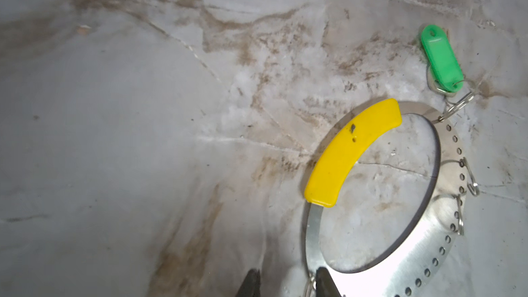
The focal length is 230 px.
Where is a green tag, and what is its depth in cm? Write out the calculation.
Pixel: (446, 70)
Edges: (427, 26), (455, 92)
Size in the image = sqrt((455 - 427)^2 + (92 - 26)^2) = 72 px
Physical size ≈ 4.9 cm
Depth = focal length * physical size / size in the image = 230 * 4.9 / 72 = 15.7 cm
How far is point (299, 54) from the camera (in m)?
0.133
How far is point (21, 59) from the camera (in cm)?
9.4
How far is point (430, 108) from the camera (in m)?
0.153
